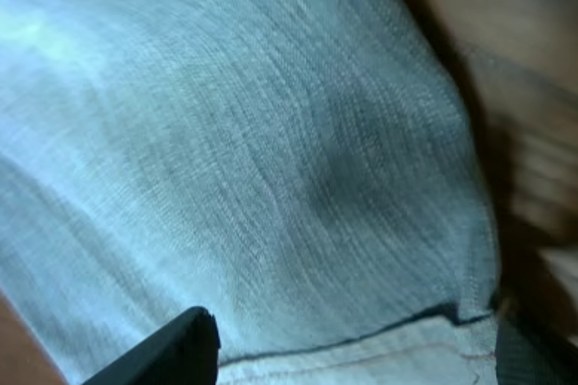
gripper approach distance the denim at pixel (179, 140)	0.06 m
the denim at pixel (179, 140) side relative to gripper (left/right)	left
